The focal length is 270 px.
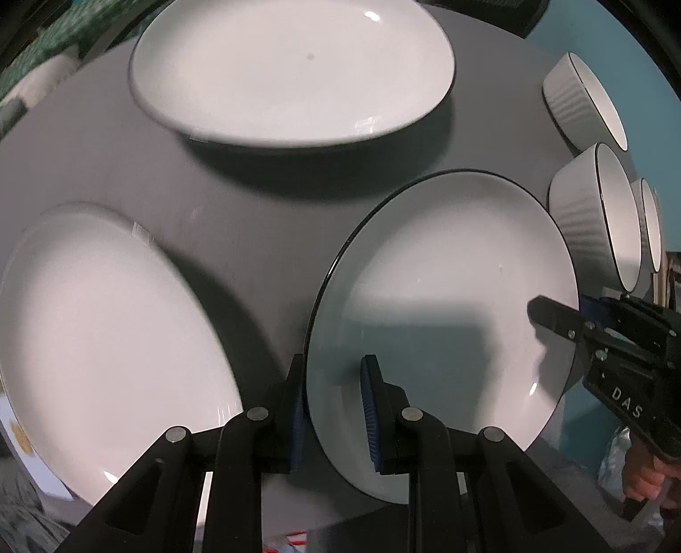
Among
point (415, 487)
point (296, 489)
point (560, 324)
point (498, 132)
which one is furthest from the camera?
point (498, 132)

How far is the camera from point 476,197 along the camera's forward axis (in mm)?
119

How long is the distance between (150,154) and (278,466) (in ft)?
0.572

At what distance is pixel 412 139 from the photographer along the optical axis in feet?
0.559

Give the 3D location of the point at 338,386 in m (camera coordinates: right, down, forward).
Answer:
(-0.001, 0.047, 0.111)

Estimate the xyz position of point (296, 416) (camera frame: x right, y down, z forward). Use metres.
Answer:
(-0.014, 0.043, 0.076)

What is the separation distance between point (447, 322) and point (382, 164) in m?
0.105

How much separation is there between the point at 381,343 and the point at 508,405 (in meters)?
0.099

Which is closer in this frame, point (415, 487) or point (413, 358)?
point (415, 487)

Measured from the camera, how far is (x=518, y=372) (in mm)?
138

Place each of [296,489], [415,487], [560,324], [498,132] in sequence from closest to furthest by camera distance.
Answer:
1. [415,487]
2. [560,324]
3. [296,489]
4. [498,132]

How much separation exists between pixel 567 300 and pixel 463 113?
0.166 m

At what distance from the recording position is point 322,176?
15.7 centimetres

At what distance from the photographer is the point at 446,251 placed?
0.129 m

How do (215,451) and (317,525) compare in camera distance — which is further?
(317,525)

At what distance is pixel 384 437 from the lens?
0.219 feet

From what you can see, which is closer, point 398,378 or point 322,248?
point 398,378

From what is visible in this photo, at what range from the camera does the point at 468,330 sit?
0.442 feet

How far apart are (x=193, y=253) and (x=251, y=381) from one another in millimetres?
81

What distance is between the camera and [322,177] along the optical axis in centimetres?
15.7

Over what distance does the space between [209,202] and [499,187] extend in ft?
0.505

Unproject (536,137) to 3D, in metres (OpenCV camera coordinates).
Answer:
(0.205, -0.149, 0.203)

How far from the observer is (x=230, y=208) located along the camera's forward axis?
0.466ft
